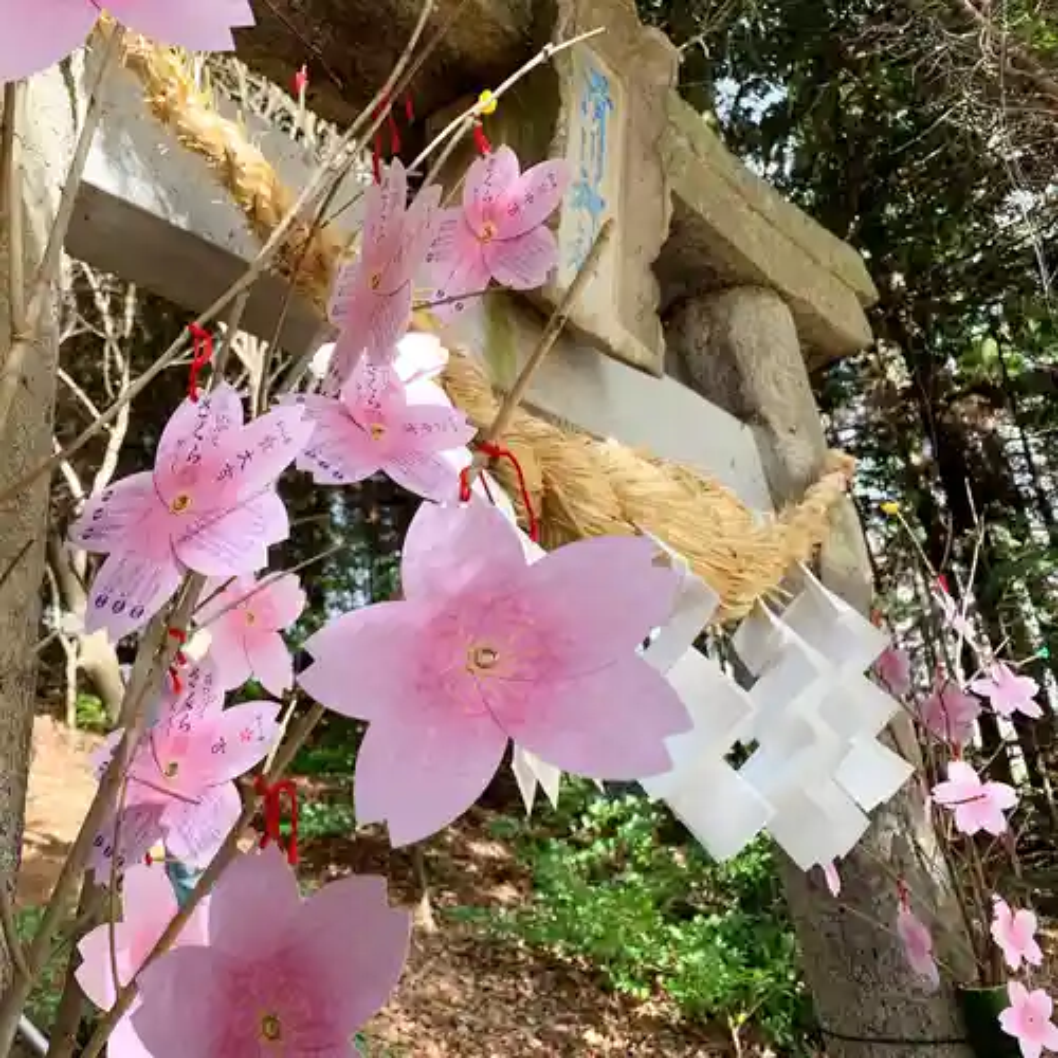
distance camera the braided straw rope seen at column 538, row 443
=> 251.8 centimeters
